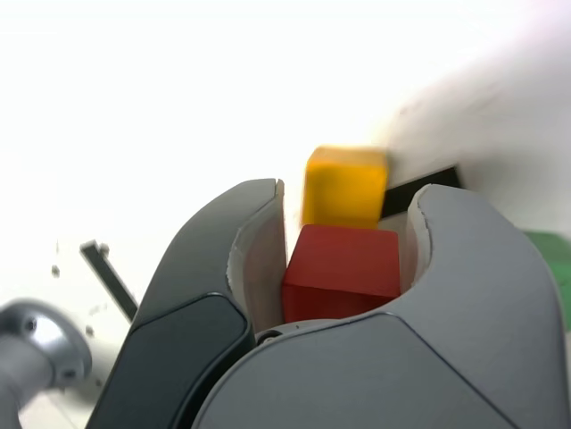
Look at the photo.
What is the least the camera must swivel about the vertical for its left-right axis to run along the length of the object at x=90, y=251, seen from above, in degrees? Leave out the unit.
63
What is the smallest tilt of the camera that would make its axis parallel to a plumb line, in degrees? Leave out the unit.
26
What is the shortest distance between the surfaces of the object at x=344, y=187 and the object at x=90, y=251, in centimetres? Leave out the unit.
18.8
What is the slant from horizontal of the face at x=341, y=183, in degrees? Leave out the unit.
3
